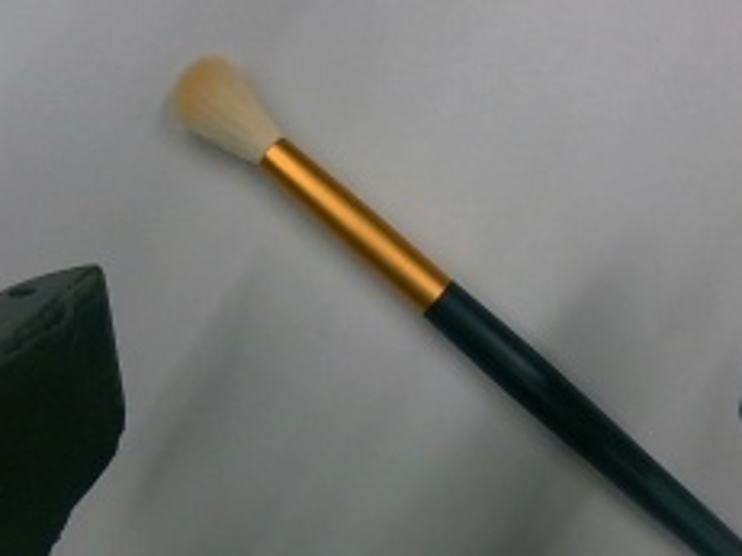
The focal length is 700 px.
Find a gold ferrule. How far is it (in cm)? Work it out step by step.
Pixel: (358, 226)
Edge pixels: (274, 149), (439, 298)
Apparent span = √((439 - 274)² + (298 - 149)²) = 222 px
Actual span ≈ 3.6 cm
Depth = focal length × actual span / apparent span = 700 × 3.6 / 222 = 11.4 cm
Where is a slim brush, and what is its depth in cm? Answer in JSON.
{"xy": [216, 107], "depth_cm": 11.0}
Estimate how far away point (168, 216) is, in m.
0.116
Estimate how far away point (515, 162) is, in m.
0.119
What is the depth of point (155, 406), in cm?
11.6
